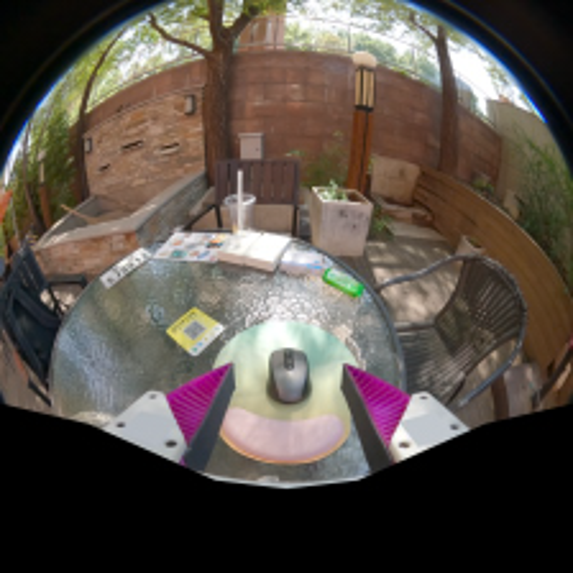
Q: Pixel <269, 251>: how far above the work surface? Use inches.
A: It's 1.1 in up.
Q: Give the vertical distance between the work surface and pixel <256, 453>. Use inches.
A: Its height is 0.6 in.
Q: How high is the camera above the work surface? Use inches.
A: It's 12.4 in up.
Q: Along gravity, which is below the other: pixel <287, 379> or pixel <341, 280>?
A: It's pixel <341, 280>.
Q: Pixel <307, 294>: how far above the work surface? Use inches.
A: It's 0.0 in up.
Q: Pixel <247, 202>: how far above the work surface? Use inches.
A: It's 4.3 in up.
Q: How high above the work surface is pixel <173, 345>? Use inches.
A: It's 0.0 in up.
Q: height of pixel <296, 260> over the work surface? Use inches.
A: Its height is 0.7 in.
